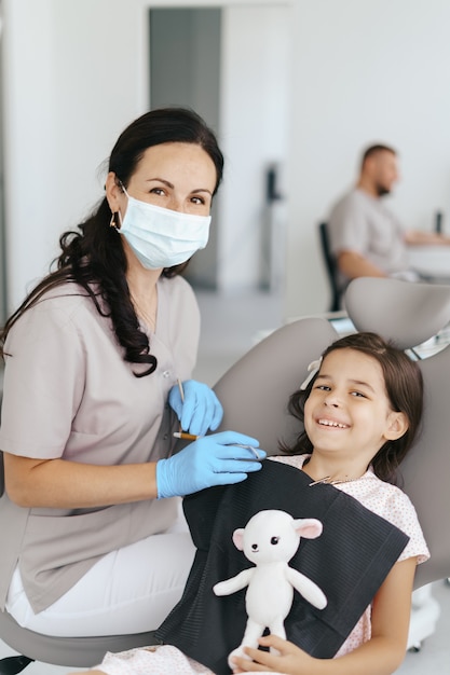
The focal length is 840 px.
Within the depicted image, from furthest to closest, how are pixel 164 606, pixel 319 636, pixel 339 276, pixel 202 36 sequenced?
pixel 202 36 → pixel 339 276 → pixel 164 606 → pixel 319 636

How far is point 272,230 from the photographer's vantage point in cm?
617

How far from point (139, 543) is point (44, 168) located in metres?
3.57

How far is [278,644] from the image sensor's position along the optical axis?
0.99m

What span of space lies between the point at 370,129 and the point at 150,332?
3.29 m

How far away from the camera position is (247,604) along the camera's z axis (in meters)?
1.05

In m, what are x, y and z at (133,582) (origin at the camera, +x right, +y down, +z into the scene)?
(-0.13, 0.35, 1.21)

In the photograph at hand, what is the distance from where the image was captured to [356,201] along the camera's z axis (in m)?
3.82

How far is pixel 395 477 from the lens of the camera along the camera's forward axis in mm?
1200

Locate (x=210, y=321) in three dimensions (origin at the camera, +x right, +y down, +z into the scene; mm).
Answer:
(-85, -95, 5094)

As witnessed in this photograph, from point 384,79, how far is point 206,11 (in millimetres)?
2005

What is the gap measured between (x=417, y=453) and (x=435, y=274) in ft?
8.80

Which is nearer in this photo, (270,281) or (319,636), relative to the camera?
(319,636)

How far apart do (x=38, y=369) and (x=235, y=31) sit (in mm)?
5046

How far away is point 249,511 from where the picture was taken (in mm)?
1171

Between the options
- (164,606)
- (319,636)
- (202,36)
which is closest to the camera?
(319,636)

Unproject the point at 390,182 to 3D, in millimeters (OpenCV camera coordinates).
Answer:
(789, -740, 3996)

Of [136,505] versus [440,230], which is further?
[440,230]

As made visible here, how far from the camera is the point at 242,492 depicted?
3.95 ft

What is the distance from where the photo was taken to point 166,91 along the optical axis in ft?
18.8

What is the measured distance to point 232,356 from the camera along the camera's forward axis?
421 centimetres

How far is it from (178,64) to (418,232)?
2.38 m

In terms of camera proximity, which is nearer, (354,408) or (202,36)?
(354,408)
